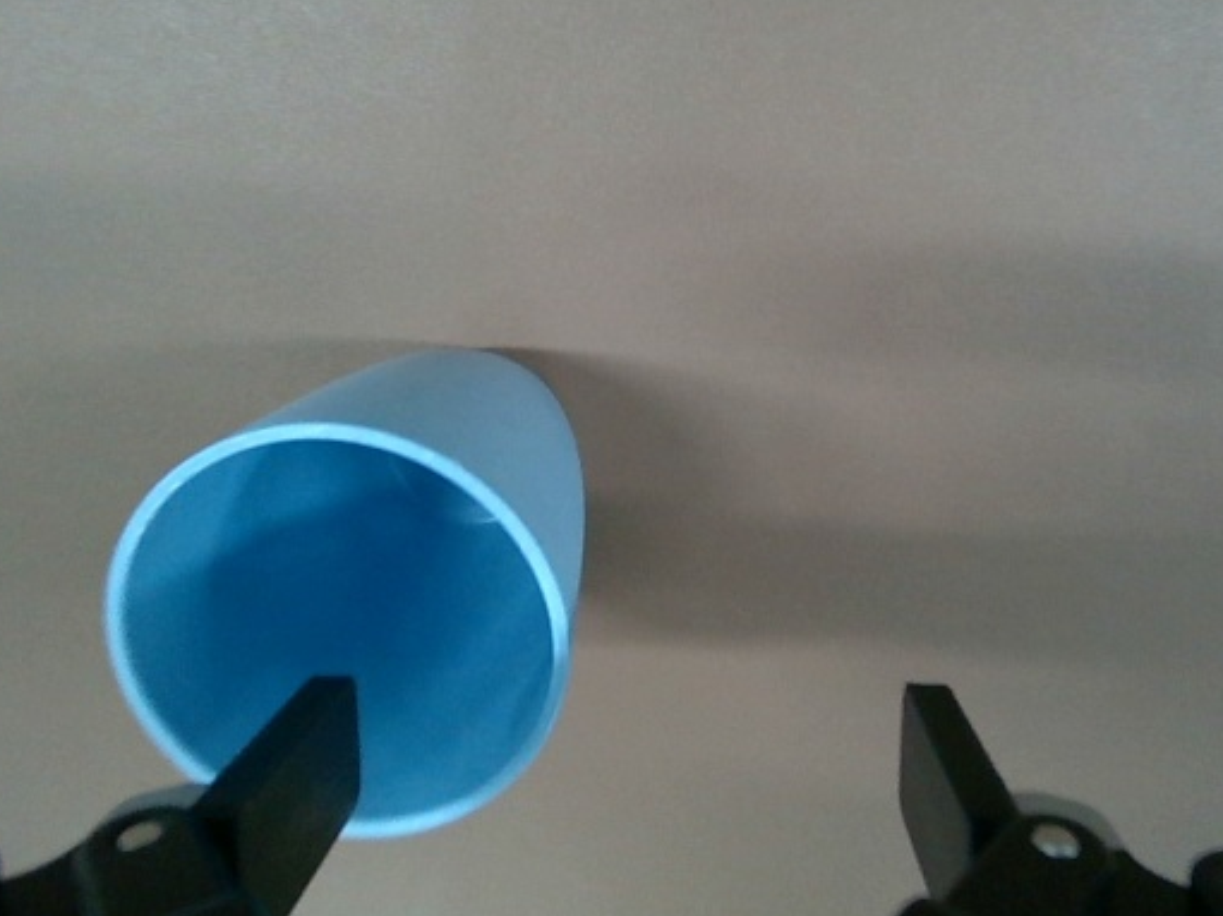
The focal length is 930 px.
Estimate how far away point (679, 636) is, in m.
0.27
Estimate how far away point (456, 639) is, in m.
0.22
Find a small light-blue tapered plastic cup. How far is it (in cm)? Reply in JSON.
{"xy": [382, 535], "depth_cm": 24.4}
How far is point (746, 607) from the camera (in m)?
0.27
